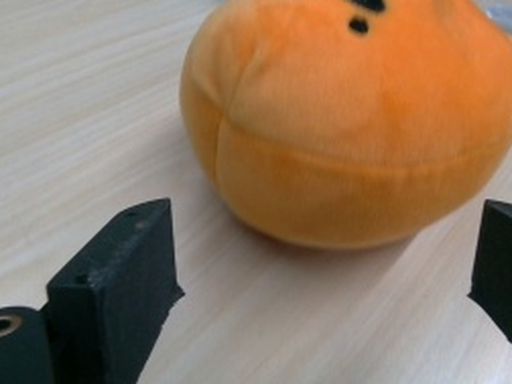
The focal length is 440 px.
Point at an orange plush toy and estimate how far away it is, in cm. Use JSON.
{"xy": [354, 106], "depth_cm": 13.2}
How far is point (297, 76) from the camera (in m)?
0.131
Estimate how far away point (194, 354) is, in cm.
15.6
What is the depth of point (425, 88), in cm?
13.6
